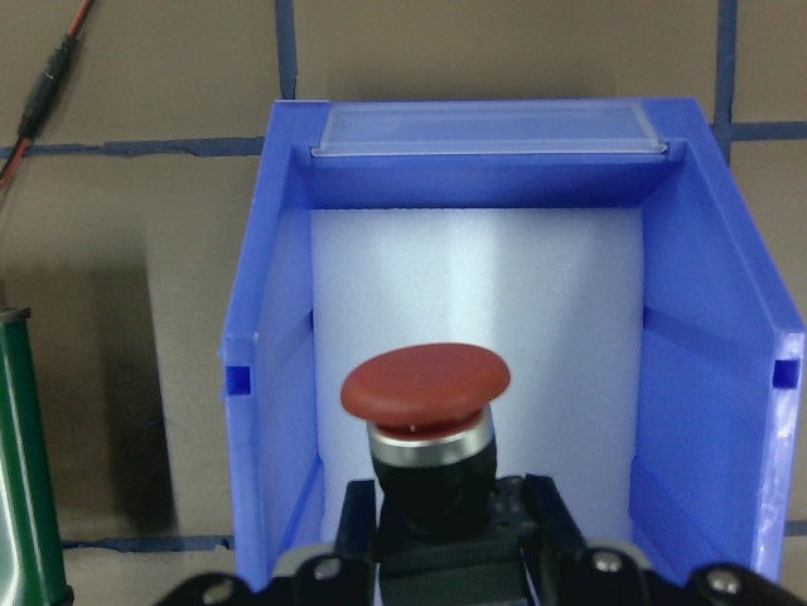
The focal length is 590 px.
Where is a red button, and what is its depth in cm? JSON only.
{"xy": [438, 384], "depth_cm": 14.0}
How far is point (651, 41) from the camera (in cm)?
31.6
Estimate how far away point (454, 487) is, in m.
0.14
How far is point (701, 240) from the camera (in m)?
0.25
